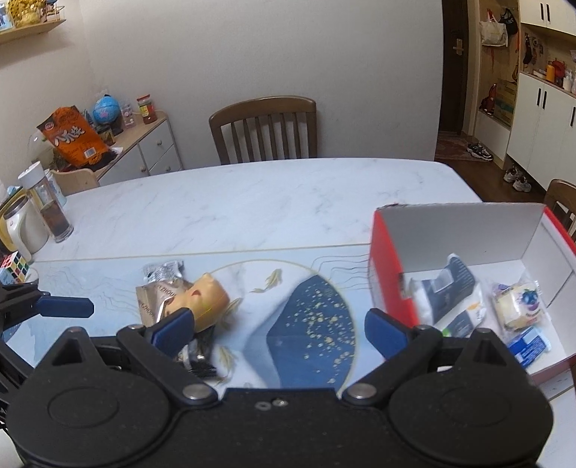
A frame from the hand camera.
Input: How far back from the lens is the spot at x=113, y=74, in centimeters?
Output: 97.9
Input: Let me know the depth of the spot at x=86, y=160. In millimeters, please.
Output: 702
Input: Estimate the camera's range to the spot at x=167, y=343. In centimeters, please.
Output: 10.0
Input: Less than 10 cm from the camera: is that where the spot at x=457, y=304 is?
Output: No.
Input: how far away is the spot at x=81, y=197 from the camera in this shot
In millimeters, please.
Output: 676
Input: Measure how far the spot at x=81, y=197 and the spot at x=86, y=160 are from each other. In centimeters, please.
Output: 12.9
